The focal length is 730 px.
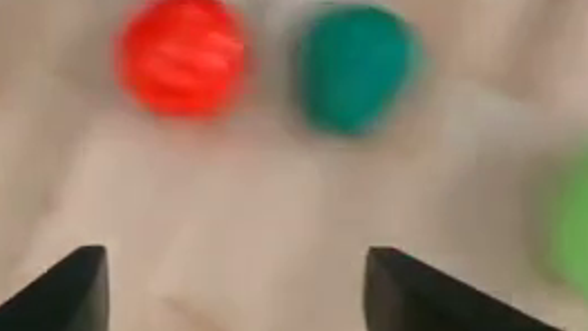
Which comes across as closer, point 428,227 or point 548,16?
point 428,227

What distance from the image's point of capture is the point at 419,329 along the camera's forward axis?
92mm

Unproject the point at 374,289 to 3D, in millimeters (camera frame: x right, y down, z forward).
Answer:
(11, 18, 108)

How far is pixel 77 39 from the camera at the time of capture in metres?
0.318

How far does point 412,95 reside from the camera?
33.2 cm

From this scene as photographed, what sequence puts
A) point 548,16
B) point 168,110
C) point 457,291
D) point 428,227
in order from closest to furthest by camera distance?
point 457,291
point 168,110
point 428,227
point 548,16

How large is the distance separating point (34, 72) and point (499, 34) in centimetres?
21.0

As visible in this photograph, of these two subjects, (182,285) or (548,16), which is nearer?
(182,285)

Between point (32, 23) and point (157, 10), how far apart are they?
0.073 metres

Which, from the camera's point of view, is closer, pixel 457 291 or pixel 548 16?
pixel 457 291

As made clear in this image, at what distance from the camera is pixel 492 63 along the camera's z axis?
0.341 metres

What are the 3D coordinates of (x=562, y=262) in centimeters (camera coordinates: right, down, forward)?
(10.0, 3.7, 29.5)

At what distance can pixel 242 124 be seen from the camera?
12.51 inches

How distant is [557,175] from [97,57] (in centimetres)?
20.1

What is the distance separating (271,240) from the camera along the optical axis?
30.7 centimetres

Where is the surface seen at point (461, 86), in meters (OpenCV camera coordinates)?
(0.072, -0.035, 0.336)

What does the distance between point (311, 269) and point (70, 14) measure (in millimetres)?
156

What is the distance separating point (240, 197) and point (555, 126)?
0.465 ft

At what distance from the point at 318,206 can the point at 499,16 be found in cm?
12.4

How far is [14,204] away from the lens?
29.5 cm

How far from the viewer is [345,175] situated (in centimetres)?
31.8

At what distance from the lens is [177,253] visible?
299 millimetres

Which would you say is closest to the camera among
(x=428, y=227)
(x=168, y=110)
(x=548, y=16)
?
(x=168, y=110)
